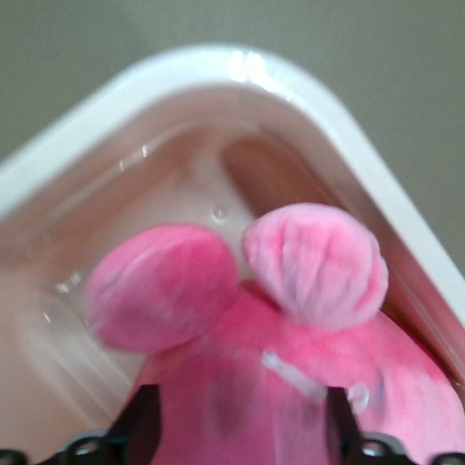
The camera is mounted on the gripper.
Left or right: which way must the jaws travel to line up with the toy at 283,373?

right

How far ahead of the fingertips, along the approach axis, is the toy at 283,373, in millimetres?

6 mm

